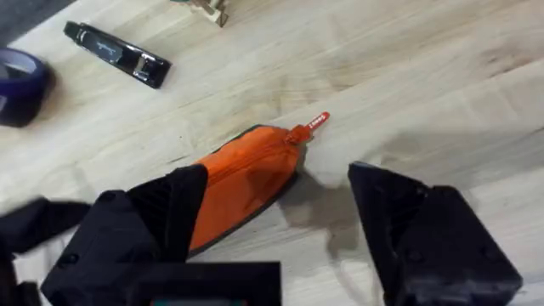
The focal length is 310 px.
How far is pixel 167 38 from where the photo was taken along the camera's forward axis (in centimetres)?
42.9

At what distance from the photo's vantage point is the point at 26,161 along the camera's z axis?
0.492m

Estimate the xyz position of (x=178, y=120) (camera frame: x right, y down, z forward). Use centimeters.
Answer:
(-12.6, -3.7, 40.5)

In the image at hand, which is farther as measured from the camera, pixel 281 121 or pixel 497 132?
pixel 281 121

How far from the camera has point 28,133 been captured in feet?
1.638

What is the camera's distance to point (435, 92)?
30.8cm

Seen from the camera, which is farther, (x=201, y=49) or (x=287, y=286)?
(x=201, y=49)

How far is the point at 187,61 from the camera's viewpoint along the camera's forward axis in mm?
413

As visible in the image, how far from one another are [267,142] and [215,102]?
123 millimetres

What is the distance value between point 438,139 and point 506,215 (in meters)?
0.087

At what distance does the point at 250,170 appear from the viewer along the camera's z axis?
294 mm

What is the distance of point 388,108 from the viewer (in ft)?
1.052

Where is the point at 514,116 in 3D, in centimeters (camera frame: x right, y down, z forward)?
(21.8, -2.9, 28.3)

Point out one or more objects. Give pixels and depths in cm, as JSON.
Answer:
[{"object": "bag", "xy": [242, 183], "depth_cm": 29.5}, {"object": "dark tape roll", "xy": [17, 85], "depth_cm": 44.8}, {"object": "stapler", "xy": [115, 53], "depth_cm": 37.4}]

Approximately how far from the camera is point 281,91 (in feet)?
1.188

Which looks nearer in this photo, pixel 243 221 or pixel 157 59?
pixel 243 221

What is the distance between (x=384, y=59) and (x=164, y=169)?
0.970ft

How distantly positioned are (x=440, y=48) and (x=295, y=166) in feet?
0.623
